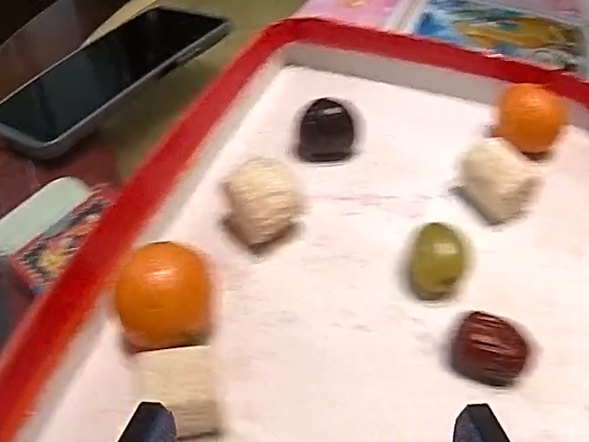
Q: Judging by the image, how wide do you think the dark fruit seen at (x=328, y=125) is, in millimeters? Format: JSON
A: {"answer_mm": 25}
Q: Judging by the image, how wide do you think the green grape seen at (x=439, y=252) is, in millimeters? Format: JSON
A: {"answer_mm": 21}
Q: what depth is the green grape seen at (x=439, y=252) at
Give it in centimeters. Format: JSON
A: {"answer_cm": 19.4}
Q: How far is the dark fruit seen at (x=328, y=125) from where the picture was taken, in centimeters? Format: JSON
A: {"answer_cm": 24.2}
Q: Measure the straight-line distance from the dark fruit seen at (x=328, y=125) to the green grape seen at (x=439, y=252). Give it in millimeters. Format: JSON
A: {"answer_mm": 84}
